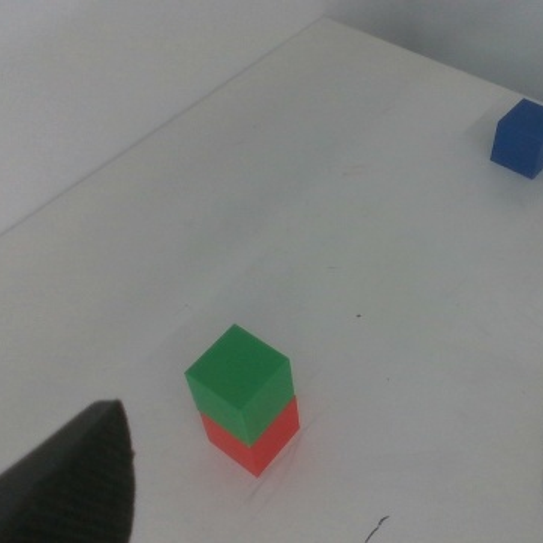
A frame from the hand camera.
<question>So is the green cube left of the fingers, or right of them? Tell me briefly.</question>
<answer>From what I can see, left.</answer>
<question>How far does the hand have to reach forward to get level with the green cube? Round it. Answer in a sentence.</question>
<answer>I'd say 28 cm.</answer>
